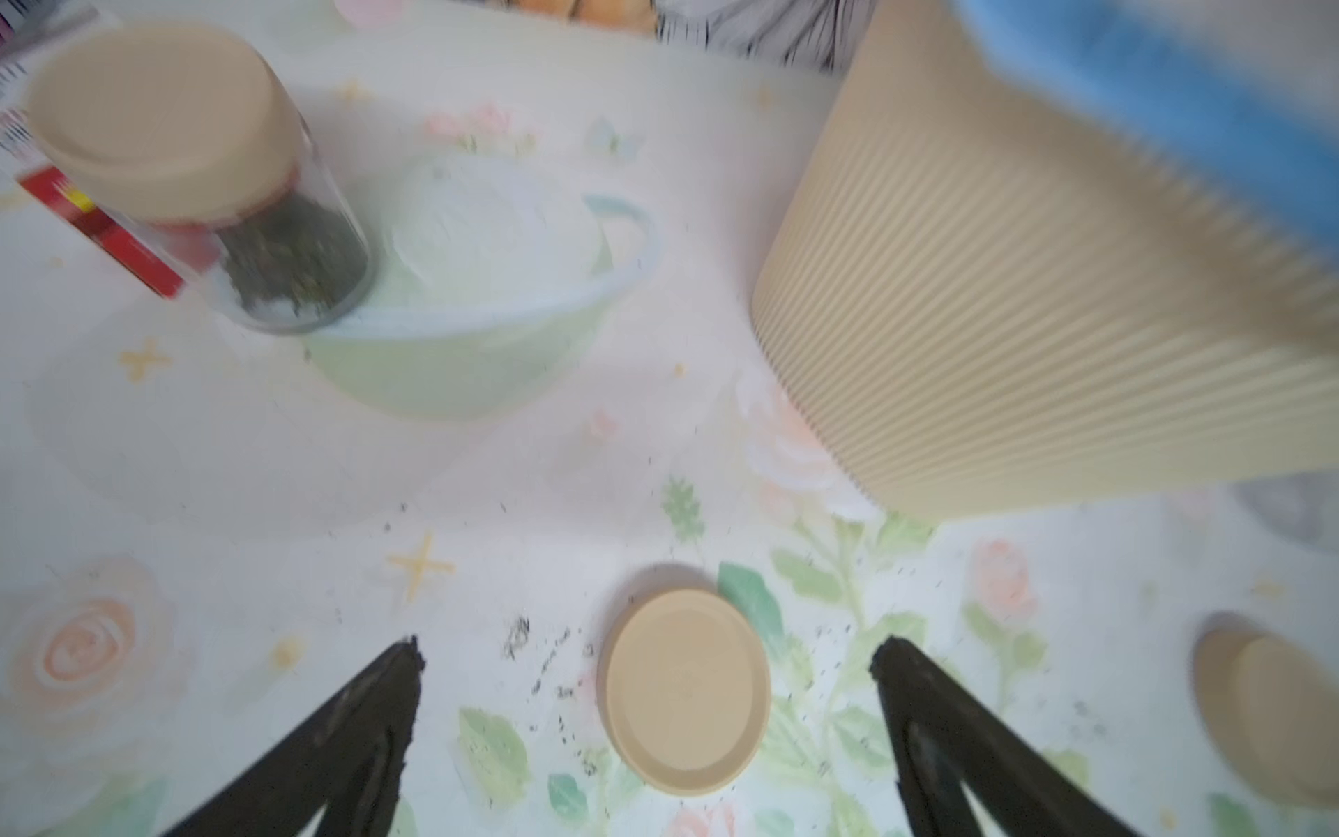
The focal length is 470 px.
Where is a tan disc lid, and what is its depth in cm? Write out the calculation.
Pixel: (685, 681)
Endpoints: (599, 692), (770, 692)
Size in pixels = 770 - 599 = 171 px
True size ≈ 8.4 cm
Distance from the camera = focal length * true size / size in pixels = 470 * 8.4 / 171 = 23.1 cm
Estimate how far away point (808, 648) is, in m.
0.25
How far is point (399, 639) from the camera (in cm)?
21.8
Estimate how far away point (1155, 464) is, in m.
0.16
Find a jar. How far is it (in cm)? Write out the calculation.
Pixel: (164, 120)
Endpoints: (147, 245), (284, 89)
Size in pixels = sqrt((284 - 147)^2 + (245 - 89)^2) = 208 px
True size ≈ 8.3 cm
Distance from the camera = focal length * true size / size in pixels = 470 * 8.3 / 208 = 18.8 cm
